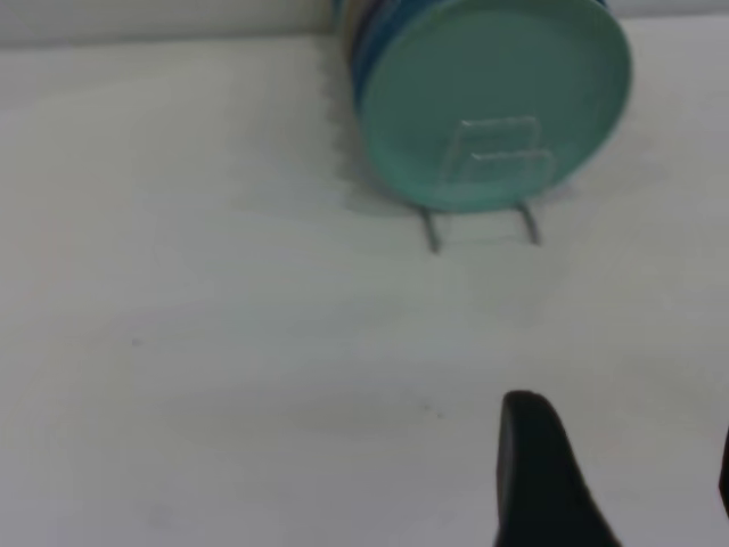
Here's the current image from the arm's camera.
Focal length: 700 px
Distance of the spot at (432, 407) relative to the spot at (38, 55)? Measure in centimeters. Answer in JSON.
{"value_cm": 55.6}
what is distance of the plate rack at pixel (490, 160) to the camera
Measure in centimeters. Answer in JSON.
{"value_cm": 52.9}
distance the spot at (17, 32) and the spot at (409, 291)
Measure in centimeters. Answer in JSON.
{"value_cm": 46.1}
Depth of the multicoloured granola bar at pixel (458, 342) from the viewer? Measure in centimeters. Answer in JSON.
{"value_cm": null}
